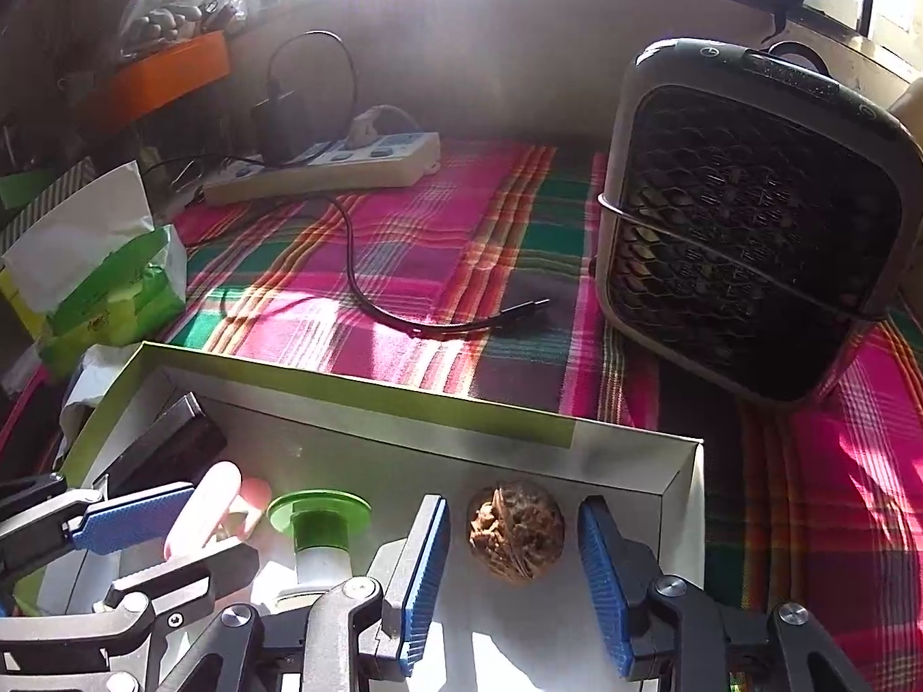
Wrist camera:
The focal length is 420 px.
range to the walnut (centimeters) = 11.0
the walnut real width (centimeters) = 2.7
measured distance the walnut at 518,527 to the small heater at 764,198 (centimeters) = 12.4
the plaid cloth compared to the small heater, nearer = small heater
